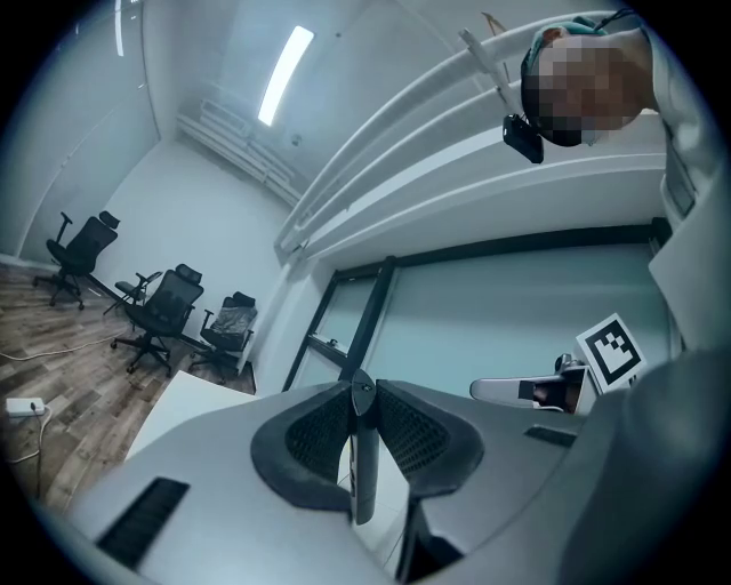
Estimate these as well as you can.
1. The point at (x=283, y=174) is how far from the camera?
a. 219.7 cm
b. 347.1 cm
a
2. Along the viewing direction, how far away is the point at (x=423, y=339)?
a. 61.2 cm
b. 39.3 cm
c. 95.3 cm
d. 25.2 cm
c
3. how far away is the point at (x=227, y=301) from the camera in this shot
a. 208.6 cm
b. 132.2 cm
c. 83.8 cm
a
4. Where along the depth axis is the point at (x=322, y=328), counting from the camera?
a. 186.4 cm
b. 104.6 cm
a
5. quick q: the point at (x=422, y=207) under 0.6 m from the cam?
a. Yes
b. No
b
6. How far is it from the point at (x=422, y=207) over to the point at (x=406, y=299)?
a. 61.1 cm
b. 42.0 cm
a
